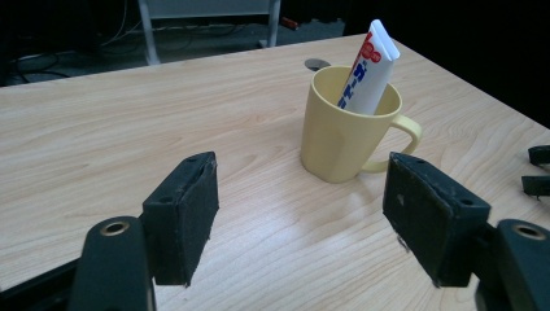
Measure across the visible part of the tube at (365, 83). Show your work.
Real span ~ 6.5 cm
Edges: (354, 112), (387, 33)
Span in the image = sqrt((387 - 354)**2 + (112 - 33)**2) = 86 px
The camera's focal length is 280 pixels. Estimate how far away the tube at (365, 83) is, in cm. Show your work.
Distance from the camera = focal length * real span / span in the image = 280 * 6.5 / 86 = 21.2 cm
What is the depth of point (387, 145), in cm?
37.2
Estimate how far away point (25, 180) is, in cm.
26.8
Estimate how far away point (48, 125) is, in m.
0.32
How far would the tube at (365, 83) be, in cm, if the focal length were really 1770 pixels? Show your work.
Distance from the camera = focal length * real span / span in the image = 1770 * 6.5 / 86 = 133.8 cm
